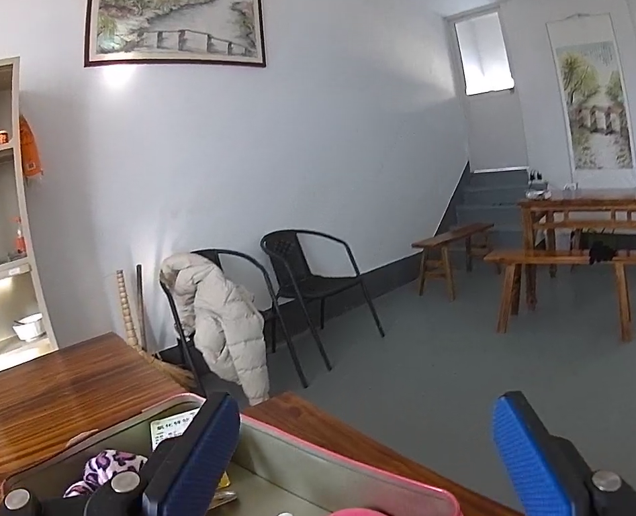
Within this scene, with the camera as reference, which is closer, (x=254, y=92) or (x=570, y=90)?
(x=254, y=92)

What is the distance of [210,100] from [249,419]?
2.323 meters

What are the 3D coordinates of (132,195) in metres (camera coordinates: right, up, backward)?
(-0.959, 0.330, -1.972)

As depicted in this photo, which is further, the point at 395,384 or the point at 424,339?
the point at 424,339

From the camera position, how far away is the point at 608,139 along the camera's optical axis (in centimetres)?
309.7

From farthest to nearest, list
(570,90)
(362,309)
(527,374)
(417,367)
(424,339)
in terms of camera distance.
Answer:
(570,90)
(362,309)
(424,339)
(417,367)
(527,374)

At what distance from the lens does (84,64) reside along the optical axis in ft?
5.687

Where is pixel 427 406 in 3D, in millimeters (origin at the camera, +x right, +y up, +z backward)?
(442, -607, -1577)

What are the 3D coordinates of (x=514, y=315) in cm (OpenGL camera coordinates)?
(121.5, -34.7, -235.6)

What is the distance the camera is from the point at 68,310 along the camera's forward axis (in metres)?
1.742

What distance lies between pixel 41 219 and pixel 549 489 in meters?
2.114

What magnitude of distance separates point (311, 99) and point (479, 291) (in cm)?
186.3

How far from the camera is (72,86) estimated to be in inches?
67.11

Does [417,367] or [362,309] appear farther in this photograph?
[362,309]

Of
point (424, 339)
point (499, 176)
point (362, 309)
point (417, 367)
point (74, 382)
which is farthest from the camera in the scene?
point (499, 176)

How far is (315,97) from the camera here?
2787 millimetres

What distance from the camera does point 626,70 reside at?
278.8 cm

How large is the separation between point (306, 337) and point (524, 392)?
1422mm

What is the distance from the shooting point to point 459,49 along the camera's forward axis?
4.126 meters

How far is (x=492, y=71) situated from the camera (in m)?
3.944

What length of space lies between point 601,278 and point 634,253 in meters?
0.899

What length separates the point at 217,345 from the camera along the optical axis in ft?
5.748

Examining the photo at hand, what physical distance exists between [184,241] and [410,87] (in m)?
2.529
